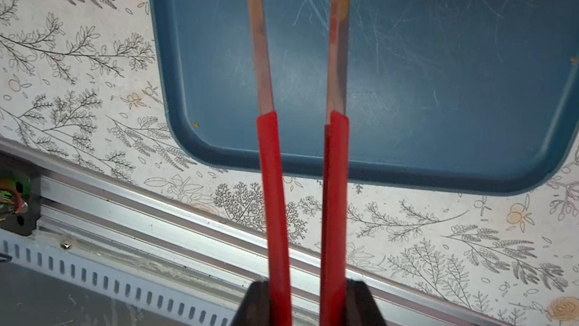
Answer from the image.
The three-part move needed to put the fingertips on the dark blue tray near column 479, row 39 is 4 inches right, 2 inches up and 5 inches forward.
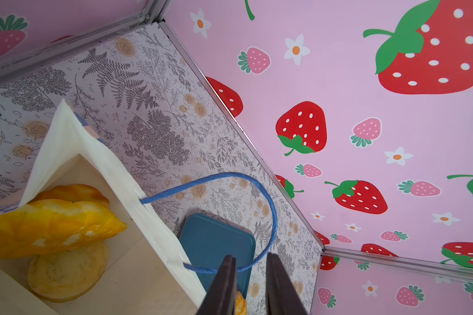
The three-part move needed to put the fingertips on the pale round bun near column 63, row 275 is 11 inches left, 7 inches down and 4 inches forward.
